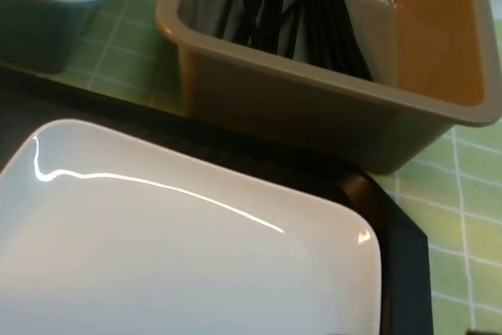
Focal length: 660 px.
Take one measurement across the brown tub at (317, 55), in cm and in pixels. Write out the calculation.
True size ≈ 21.4 cm
Edge pixels: (179, 55), (497, 55)
Size in the image = 497 − 179 = 318 px
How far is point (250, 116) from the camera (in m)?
0.460
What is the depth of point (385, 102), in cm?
40.1
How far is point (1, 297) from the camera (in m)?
0.370
